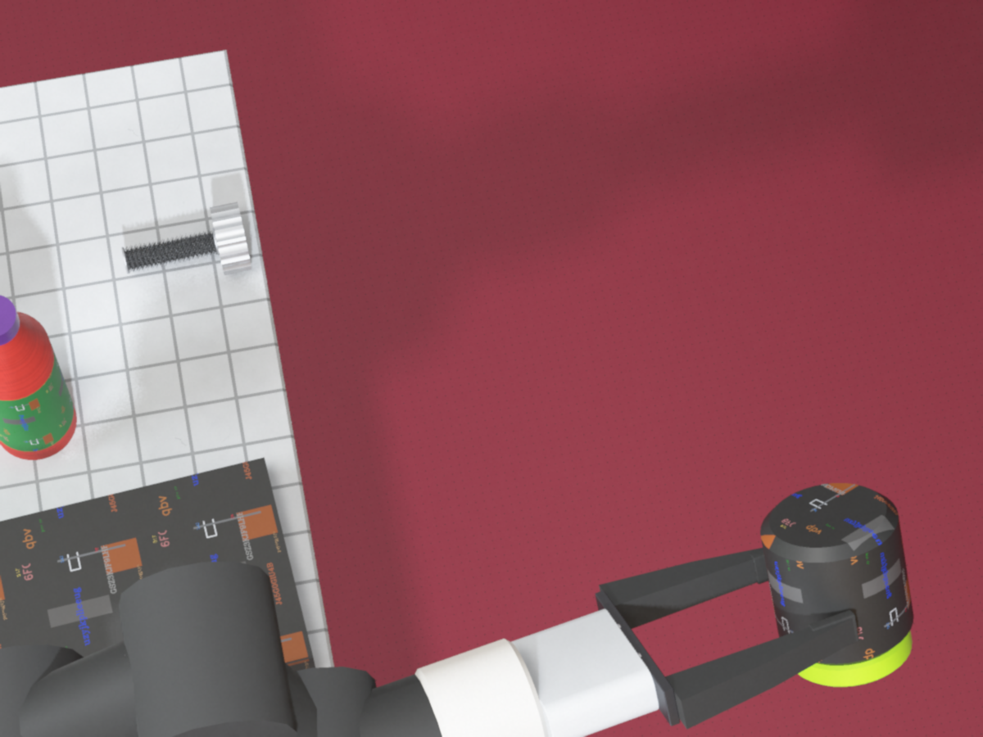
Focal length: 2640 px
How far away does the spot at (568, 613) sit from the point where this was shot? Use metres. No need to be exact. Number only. 2.5
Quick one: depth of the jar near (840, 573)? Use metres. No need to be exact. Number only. 1.5
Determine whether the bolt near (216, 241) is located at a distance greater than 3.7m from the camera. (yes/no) No.
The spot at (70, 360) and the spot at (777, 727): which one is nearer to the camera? spot at (70, 360)
